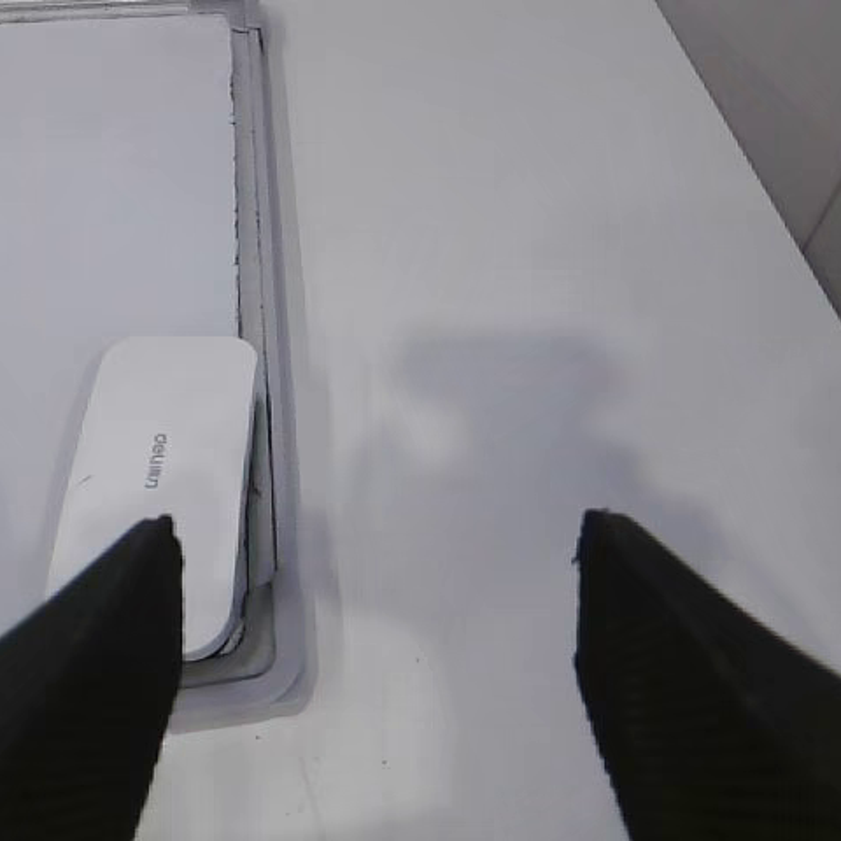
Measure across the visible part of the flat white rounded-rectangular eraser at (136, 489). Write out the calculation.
True size ≈ 6.6 cm
Edges: (69, 480), (246, 504)
Size in the image = sqrt((246 - 69)^2 + (504 - 480)^2) = 179 px
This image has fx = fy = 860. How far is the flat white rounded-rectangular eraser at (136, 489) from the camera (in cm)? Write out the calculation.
Depth = focal length * true size / size in the image = 860 * 6.6 / 179 = 31.7 cm
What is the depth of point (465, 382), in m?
0.39
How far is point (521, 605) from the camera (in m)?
0.33
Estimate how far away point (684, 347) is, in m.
0.41
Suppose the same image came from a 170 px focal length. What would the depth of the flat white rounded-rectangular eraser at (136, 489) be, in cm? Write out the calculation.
Depth = focal length * true size / size in the image = 170 * 6.6 / 179 = 6.3 cm
